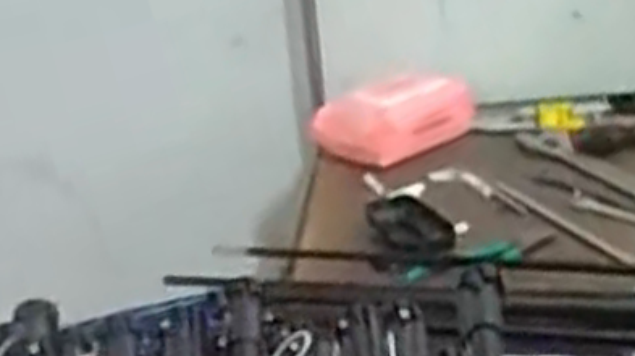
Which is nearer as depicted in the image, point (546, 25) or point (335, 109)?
point (335, 109)

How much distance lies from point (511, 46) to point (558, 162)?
41.4 cm

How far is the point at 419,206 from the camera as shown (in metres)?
1.21

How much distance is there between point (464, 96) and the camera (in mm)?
1362

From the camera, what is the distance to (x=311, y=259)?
106.7cm

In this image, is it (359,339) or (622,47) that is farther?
(622,47)

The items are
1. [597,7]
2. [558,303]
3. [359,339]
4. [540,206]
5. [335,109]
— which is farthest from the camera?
[597,7]

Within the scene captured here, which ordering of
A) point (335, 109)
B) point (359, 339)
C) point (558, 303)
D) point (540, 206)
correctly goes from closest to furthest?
point (359, 339), point (558, 303), point (540, 206), point (335, 109)

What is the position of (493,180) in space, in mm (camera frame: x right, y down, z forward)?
(194, 3, 1248)

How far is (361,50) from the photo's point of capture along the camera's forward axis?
5.531 feet

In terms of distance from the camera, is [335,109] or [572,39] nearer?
[335,109]

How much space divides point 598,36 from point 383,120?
0.51 metres

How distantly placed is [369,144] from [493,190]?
0.17 m

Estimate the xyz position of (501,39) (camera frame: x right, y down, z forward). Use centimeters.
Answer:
(27.2, -20.4, 166.3)

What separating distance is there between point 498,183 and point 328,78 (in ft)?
1.78

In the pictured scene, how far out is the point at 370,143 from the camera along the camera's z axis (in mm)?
1319

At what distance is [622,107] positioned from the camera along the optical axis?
1395 millimetres

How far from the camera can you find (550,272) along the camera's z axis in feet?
3.26

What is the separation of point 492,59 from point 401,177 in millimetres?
435

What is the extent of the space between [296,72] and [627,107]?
60.3 centimetres

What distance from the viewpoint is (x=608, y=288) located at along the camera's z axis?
94.8 cm

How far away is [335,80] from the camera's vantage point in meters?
1.72

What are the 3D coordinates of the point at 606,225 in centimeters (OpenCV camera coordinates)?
(28.7, 4.8, 111.9)
